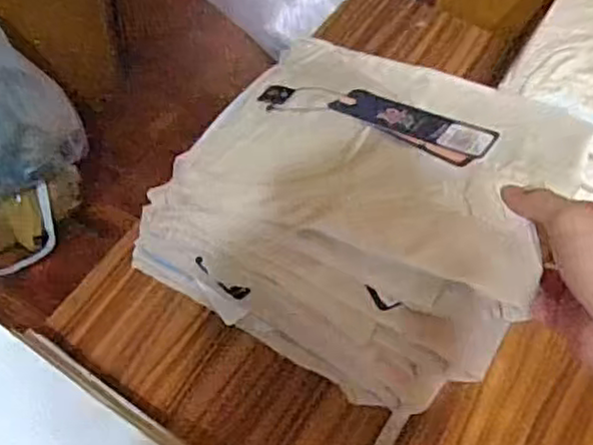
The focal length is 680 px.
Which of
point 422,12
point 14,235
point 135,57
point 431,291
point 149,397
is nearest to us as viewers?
point 431,291

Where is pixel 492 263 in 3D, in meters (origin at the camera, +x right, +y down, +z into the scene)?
(0.123, 0.026, 0.441)

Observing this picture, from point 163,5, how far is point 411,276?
1469 millimetres

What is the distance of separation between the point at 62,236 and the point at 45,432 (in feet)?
3.454

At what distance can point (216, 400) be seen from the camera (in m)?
0.557

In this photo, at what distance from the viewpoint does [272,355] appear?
0.576 m

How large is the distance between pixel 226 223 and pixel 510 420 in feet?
0.962

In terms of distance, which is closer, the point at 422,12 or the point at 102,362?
the point at 102,362

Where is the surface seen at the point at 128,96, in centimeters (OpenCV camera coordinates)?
(-41.4, -31.1, 166.2)

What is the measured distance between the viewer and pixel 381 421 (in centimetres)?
56.0

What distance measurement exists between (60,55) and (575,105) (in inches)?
48.01

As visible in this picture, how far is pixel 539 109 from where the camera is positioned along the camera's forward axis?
1.789 ft

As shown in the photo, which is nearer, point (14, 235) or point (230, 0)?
point (14, 235)

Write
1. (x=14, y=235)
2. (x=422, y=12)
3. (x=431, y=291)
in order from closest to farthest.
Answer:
(x=431, y=291), (x=422, y=12), (x=14, y=235)

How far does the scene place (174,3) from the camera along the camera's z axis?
175.4 centimetres

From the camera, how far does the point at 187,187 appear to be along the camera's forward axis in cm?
48.7

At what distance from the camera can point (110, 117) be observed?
162.6 centimetres

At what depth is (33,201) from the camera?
53.24 inches

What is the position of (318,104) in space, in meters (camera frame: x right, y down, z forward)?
(0.016, -0.090, 0.524)

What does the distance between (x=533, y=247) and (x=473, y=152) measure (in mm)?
80

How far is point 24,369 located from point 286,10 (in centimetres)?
147.7

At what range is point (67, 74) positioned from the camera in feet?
4.950

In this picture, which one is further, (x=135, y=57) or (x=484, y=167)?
(x=135, y=57)
